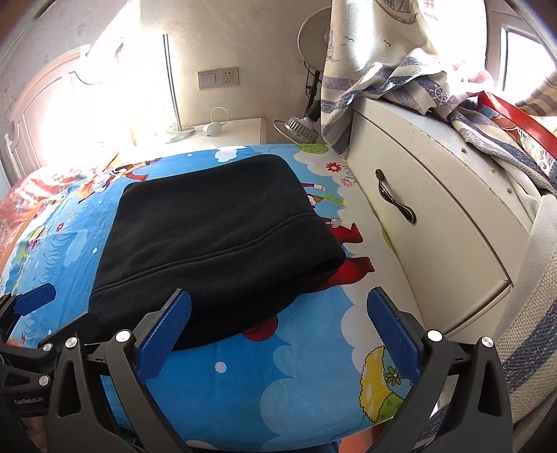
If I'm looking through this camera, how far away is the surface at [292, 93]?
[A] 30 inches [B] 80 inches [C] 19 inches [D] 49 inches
A
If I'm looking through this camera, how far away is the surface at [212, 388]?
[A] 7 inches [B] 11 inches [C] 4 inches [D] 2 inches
A
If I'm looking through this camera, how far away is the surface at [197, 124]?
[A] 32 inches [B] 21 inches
A
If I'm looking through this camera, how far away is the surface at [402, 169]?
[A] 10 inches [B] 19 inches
A
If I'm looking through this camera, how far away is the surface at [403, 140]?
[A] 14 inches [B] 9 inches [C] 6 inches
B
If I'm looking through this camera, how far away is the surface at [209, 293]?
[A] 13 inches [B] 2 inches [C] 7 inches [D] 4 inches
C
